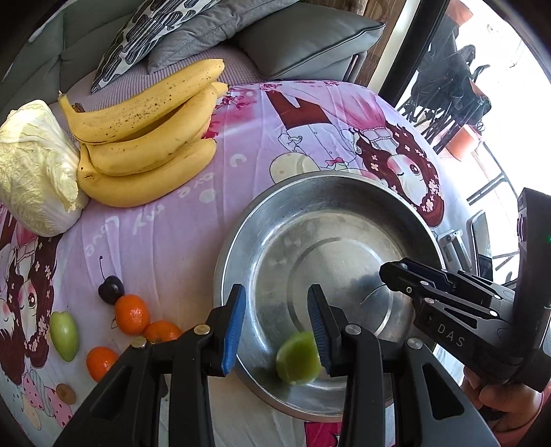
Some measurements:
What depth does the camera see the steel bowl near (240, 240) at, in m? Format: JSON
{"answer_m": 0.169}
From the camera, how far is point (391, 165), in m? Format: JSON
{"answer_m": 0.257}
For point (196, 198) and the blurred green fruit near (297, 359), which is farther from the camera? Format: JSON
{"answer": "point (196, 198)"}
